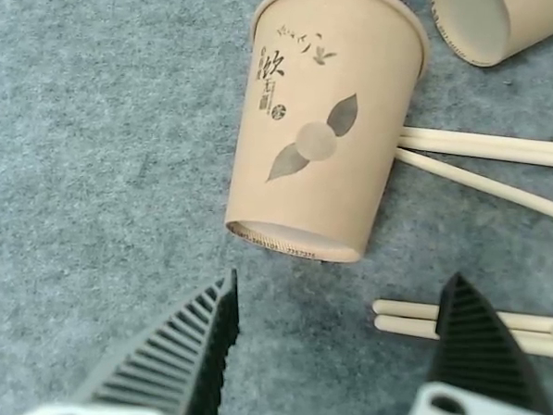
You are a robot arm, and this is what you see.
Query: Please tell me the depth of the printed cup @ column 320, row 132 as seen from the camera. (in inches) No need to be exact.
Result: Around 5 in.
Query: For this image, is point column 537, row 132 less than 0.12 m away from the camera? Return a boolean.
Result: False
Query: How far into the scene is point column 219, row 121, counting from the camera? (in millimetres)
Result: Around 188 mm.
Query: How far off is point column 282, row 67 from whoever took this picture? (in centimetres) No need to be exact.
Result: Around 13 cm.
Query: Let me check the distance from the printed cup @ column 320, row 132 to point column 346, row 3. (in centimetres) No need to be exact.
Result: Around 4 cm.
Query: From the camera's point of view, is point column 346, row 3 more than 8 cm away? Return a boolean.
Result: True
